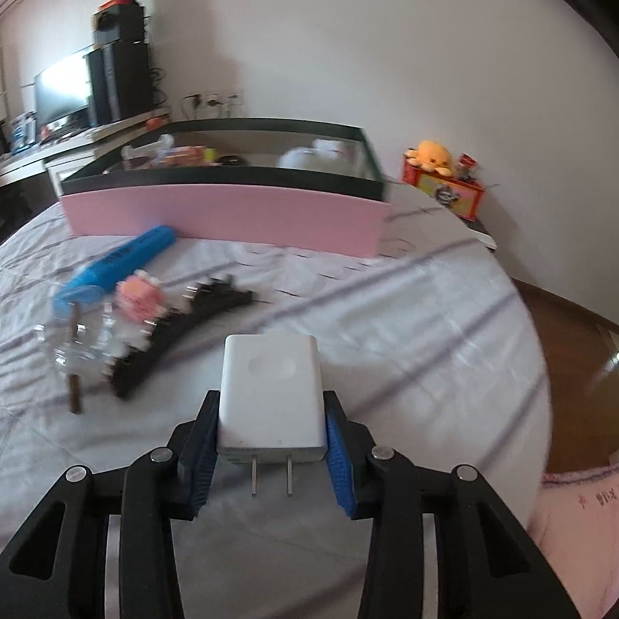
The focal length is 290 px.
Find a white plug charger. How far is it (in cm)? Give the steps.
Location: (270, 400)
Endpoints: (219, 411), (324, 415)
Size in pixels = sqrt((324 - 219)^2 + (415 - 411)^2) = 105 px
Physical size: about 3.6 cm
Depth = focal length * physical size / size in pixels = 290 * 3.6 / 105 = 9.9 cm
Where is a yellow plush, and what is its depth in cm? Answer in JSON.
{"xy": [432, 157], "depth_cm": 83.1}
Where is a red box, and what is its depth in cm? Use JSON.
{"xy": [461, 196], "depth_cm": 88.6}
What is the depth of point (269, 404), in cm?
9.9
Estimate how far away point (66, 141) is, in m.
0.722
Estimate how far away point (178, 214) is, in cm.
20.1
